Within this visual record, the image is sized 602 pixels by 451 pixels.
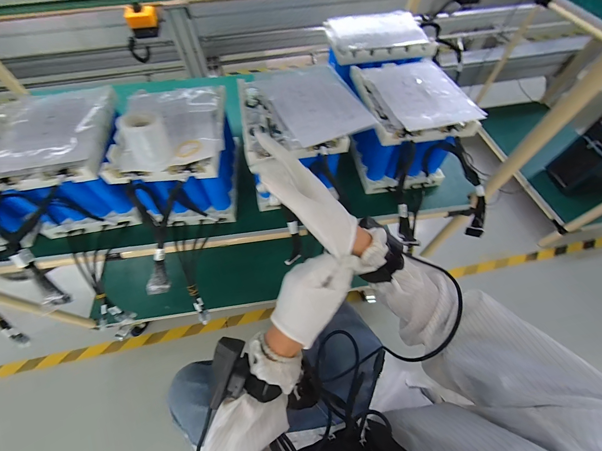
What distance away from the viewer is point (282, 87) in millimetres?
511

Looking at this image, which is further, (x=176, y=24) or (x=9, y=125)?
(x=176, y=24)

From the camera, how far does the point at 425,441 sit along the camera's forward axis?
0.286m

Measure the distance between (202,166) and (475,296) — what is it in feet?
1.434

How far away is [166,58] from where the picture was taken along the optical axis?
952mm

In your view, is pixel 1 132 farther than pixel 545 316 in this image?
No

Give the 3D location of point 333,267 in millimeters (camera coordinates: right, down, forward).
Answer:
(37, 48, 294)

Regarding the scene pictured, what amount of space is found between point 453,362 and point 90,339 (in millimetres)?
1952

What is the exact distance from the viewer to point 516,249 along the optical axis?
1235 mm

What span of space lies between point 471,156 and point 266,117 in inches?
56.65

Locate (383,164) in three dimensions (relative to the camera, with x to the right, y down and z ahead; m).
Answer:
(0.175, -0.129, 0.543)

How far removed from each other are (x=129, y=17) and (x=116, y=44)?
7.72 inches

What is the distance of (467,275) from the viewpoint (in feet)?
3.701

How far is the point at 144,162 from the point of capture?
16.11 inches

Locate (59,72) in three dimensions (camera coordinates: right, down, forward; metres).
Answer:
(-0.778, -0.493, 0.832)

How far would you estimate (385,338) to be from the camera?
0.602m

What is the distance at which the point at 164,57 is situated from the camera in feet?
3.118

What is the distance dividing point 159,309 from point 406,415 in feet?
3.085

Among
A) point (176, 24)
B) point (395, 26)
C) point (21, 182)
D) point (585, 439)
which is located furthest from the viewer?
point (176, 24)

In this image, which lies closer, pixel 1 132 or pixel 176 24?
pixel 1 132

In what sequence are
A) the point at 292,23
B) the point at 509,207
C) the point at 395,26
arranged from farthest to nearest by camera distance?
the point at 509,207, the point at 292,23, the point at 395,26

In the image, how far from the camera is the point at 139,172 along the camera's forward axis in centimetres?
40.9

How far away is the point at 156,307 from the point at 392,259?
968mm
